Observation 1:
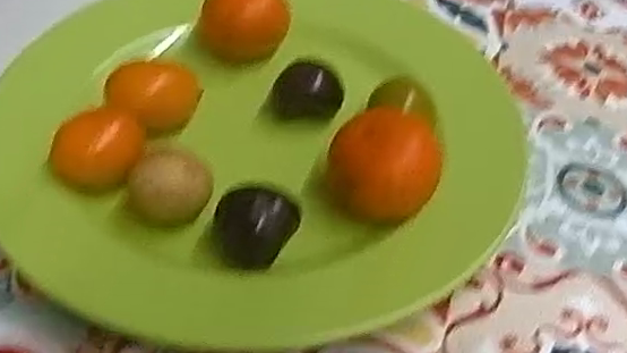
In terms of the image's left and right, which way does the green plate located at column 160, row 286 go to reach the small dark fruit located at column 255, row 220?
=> right
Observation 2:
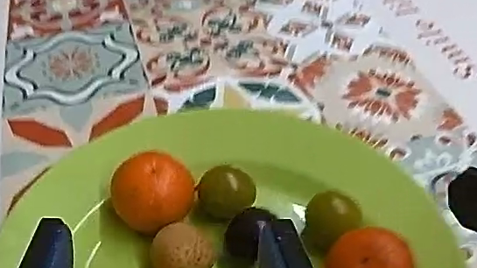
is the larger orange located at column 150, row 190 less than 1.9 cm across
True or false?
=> false
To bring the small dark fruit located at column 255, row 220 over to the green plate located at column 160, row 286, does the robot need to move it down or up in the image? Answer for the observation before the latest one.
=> down
